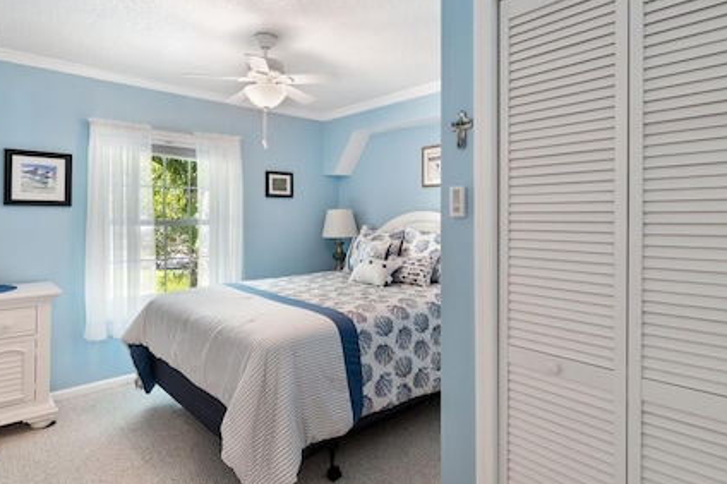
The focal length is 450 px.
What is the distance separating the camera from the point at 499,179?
1481 mm

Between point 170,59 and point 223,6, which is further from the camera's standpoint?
point 170,59

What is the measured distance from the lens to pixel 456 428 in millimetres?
1670

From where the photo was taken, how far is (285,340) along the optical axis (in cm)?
218

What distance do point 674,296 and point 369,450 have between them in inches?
80.7

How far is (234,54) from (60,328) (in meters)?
2.40

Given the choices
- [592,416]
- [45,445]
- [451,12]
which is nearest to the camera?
[592,416]

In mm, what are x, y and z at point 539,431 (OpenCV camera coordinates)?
(544, 580, 1443)

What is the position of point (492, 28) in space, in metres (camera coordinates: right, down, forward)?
(0.43, -0.71, 1.44)

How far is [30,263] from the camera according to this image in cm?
322

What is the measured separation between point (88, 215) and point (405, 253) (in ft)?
8.13

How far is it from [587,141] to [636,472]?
0.89 m

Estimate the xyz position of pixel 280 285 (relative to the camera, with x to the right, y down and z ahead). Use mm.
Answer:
(-636, 320, 3451)

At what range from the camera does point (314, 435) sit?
221 cm

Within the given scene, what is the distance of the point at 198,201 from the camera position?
4.06 meters

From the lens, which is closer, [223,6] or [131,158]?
[223,6]

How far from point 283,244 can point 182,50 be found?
221cm

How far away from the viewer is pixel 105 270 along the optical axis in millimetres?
3455

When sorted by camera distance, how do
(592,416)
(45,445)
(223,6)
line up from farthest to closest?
(45,445) → (223,6) → (592,416)

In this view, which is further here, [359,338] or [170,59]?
[170,59]

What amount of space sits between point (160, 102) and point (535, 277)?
11.5ft

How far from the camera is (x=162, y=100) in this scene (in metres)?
3.74

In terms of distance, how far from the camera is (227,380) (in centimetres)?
224
